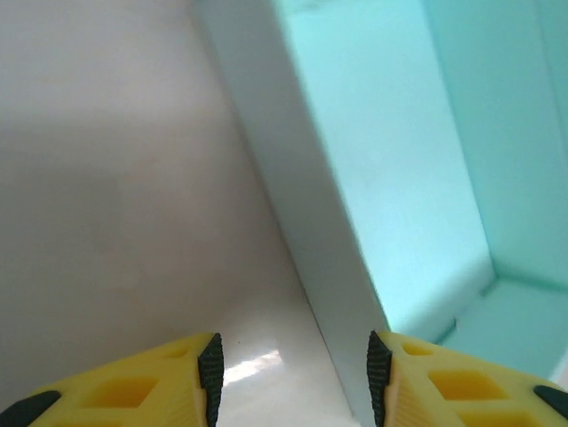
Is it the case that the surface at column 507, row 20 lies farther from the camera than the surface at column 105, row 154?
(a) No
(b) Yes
b
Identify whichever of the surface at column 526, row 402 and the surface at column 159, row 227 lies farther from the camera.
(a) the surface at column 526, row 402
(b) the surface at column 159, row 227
b
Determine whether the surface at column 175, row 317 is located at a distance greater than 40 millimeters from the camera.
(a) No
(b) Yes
b
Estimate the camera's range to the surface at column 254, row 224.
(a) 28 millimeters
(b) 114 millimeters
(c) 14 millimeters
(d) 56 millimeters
b
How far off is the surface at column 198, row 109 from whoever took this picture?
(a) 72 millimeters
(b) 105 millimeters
b
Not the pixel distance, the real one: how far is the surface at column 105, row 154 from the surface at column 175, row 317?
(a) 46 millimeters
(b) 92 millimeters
a
